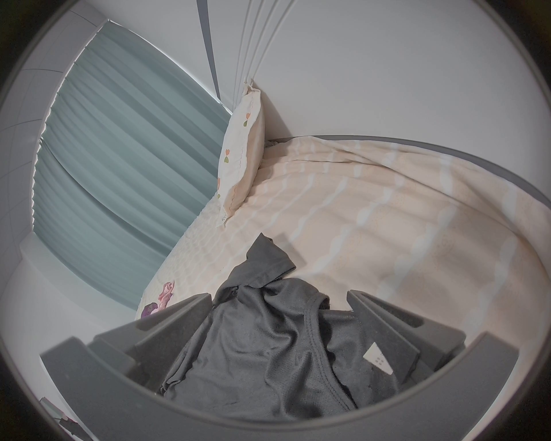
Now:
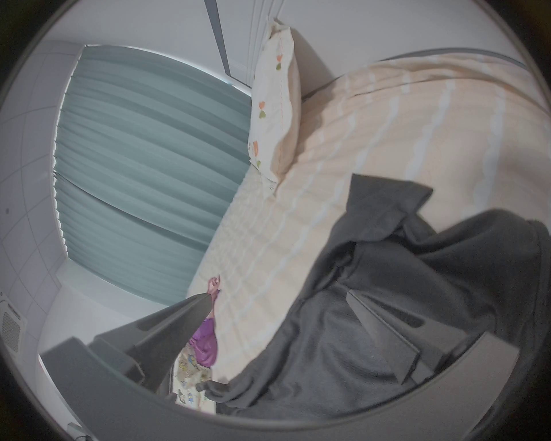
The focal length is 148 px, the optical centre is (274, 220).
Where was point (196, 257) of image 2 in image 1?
[156, 261]
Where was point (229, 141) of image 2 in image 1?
[208, 157]
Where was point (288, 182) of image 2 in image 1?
[234, 219]
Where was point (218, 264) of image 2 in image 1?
[175, 271]
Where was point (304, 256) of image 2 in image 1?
[225, 277]
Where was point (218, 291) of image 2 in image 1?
[171, 295]
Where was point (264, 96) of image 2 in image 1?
[230, 145]
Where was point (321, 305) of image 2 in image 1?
[223, 308]
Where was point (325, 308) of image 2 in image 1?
[224, 310]
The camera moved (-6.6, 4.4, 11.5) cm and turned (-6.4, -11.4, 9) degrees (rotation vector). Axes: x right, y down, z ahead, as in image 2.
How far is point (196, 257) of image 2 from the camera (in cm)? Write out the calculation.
Same point in image 1: (156, 261)
Lens distortion: too large to triangulate
Depth by eye ≈ 165.9 cm
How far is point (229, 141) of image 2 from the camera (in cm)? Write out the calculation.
Same point in image 1: (208, 157)
Lens distortion: too large to triangulate
Depth by eye ≈ 117.0 cm
